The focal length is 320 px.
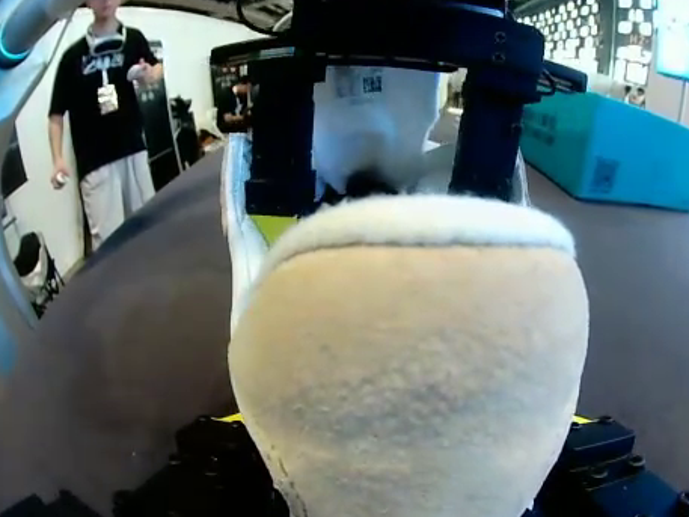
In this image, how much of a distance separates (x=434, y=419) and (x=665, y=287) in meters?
0.281

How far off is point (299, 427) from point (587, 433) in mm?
72

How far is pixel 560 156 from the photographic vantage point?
0.338 metres

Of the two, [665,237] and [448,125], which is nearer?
[665,237]

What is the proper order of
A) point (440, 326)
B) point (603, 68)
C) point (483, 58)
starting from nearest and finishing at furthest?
1. point (440, 326)
2. point (483, 58)
3. point (603, 68)

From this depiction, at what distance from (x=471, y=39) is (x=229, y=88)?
15.607 ft

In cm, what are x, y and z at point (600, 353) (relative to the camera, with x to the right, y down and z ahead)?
(14.6, 5.3, 13.3)

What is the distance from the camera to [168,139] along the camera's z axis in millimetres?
2644

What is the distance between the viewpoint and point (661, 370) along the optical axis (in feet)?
0.357

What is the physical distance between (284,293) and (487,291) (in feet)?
0.114

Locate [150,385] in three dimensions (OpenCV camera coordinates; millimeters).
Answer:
(-125, 72, 158)

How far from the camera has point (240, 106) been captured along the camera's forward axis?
137.96 inches

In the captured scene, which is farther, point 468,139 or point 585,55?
point 585,55

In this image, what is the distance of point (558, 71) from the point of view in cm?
7.7

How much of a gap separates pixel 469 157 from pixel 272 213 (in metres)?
0.076

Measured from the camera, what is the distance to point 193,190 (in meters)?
0.464

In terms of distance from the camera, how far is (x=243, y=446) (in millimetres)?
68

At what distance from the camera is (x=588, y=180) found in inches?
11.65

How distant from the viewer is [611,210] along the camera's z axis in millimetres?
286

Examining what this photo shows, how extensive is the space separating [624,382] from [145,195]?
1681 millimetres

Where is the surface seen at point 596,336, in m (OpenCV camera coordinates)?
(0.151, 0.046, 0.144)

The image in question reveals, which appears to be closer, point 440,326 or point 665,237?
point 440,326

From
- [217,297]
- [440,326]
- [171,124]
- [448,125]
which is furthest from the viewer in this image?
[171,124]
